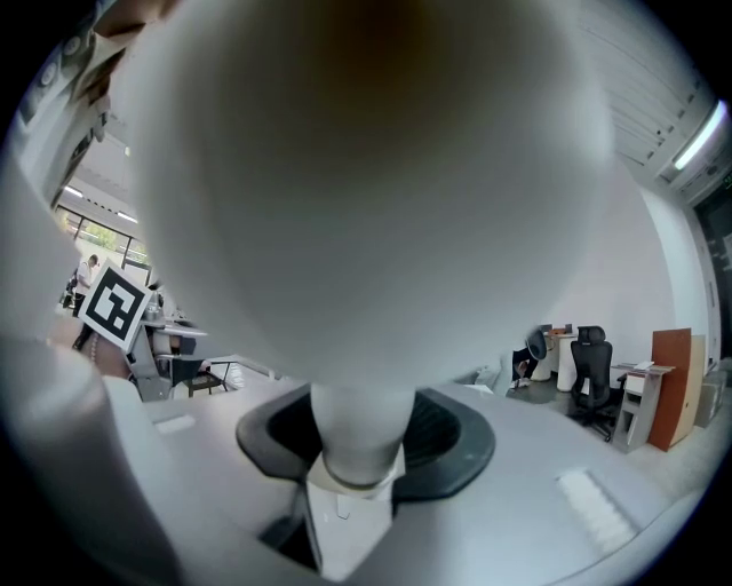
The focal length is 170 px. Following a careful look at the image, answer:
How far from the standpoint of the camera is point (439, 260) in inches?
2.82

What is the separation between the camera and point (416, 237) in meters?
0.069

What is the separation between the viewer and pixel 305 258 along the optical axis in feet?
0.225

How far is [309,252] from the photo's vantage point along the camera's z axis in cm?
6.8

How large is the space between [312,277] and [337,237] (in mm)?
20

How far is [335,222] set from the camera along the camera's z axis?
0.216 ft

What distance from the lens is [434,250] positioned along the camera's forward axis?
0.071 metres

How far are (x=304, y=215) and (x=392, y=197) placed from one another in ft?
0.119

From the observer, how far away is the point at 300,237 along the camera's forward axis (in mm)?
66

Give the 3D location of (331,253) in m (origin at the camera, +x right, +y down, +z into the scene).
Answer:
(-0.016, -0.015, 0.069)

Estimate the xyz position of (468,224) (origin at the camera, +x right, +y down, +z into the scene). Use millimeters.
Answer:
(44, -29, 68)

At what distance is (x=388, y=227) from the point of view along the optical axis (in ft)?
0.223

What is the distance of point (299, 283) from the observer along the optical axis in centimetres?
7.2

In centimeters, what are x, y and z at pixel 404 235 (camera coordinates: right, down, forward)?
(1.4, -2.3, 6.9)
